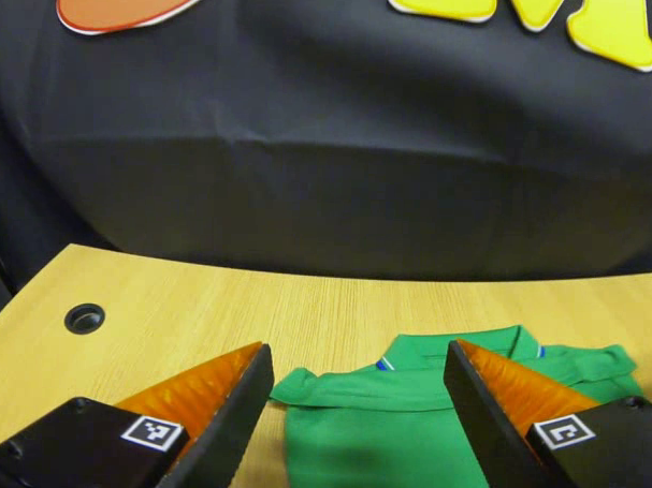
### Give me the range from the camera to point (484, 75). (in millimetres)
Close to 262 millimetres.

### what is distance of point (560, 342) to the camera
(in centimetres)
Its depth is about 30.0 centimetres.

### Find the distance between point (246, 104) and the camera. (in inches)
The depth is 11.9 inches.

